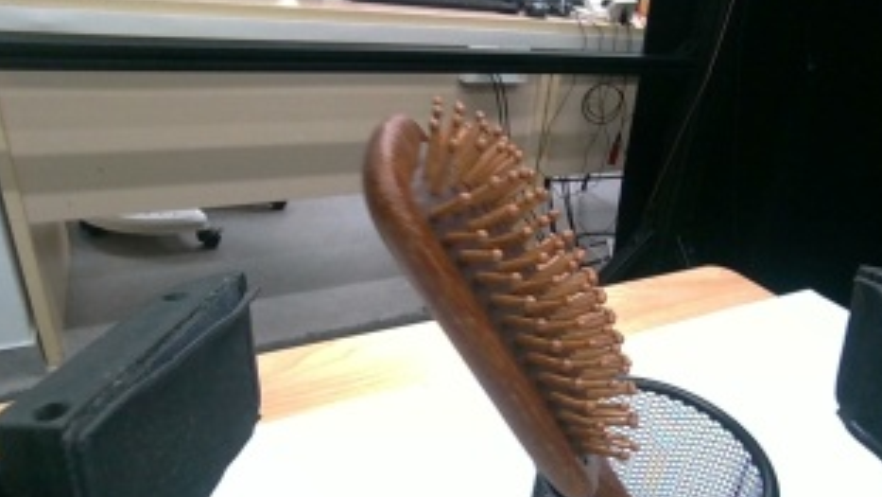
Operator: The wooden hairbrush located at (x=497, y=274): how long (millimetres)?
Robot: About 118 mm.
